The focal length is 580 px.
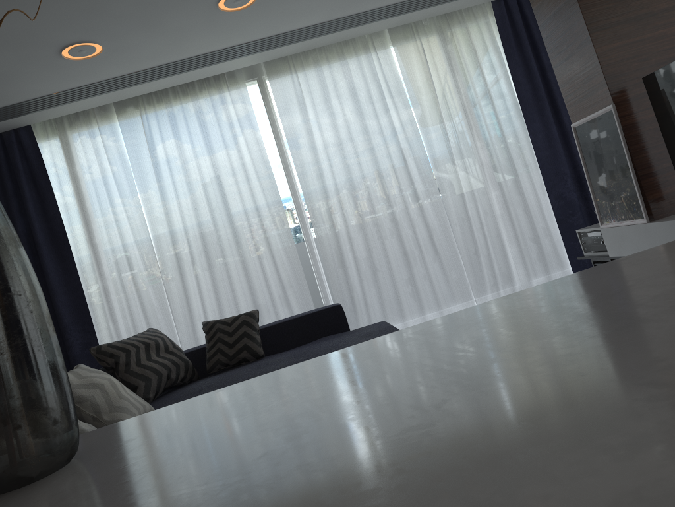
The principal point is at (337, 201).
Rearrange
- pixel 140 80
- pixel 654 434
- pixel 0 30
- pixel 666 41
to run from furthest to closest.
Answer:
pixel 140 80 → pixel 666 41 → pixel 0 30 → pixel 654 434

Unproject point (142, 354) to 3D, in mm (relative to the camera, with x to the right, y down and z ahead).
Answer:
(-1237, 973, 3699)

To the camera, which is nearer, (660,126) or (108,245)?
(660,126)

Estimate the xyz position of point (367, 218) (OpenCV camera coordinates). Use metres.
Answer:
(0.25, 0.14, 4.89)

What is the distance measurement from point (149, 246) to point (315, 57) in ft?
6.86

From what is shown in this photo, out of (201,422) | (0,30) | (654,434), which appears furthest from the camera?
(0,30)

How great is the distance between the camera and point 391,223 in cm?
486

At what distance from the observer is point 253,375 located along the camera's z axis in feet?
11.1

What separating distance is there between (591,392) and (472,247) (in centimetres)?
470

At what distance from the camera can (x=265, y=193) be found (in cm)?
486

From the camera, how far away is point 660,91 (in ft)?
10.4

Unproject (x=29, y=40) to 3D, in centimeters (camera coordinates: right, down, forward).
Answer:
(-179, -93, 338)

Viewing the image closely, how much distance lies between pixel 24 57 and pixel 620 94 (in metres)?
3.56

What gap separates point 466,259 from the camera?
4905mm

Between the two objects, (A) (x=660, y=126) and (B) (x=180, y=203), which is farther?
(B) (x=180, y=203)

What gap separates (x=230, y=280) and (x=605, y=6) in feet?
10.9

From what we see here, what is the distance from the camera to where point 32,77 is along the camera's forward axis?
3.86 m

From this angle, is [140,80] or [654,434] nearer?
[654,434]

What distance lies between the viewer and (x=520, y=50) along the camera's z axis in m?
5.13

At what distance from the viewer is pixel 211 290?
476 centimetres

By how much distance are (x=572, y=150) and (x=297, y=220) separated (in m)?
2.45

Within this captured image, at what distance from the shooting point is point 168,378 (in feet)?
12.2

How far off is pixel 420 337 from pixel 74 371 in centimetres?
273
